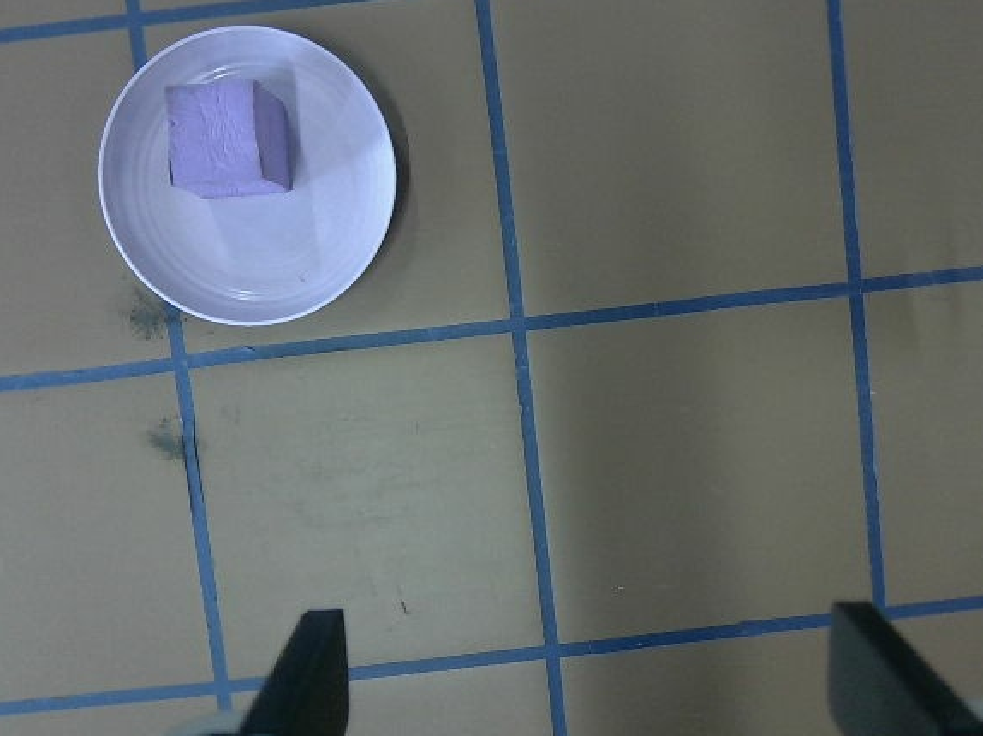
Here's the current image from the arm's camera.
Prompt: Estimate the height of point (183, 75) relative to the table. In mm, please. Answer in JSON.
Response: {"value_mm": 16}

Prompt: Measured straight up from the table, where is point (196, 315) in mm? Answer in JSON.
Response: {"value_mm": 27}

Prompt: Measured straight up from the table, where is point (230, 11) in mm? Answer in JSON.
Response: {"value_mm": 0}

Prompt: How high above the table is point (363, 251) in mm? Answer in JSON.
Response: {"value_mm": 19}

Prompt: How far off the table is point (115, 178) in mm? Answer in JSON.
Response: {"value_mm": 22}

